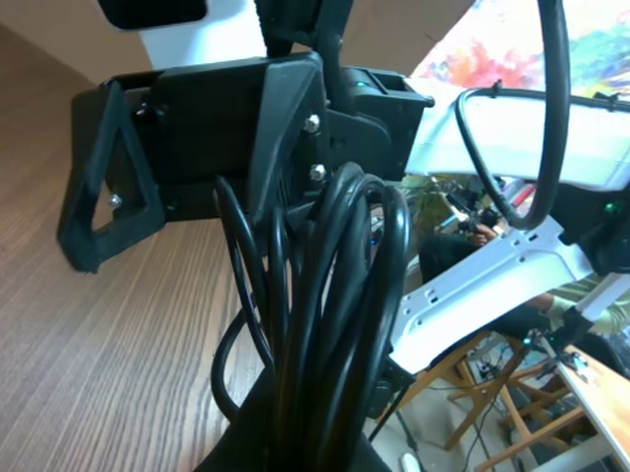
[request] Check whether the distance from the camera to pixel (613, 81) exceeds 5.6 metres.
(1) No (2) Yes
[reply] (1)
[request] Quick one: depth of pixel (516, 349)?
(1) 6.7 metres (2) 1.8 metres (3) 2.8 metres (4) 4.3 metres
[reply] (2)
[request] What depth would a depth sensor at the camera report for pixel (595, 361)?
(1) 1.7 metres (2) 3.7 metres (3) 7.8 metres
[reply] (1)
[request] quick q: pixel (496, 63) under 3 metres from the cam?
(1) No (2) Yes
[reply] (2)
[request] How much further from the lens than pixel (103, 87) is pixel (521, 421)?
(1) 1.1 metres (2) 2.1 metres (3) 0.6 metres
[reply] (2)
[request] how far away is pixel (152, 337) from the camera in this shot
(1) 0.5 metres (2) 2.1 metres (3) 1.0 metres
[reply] (1)
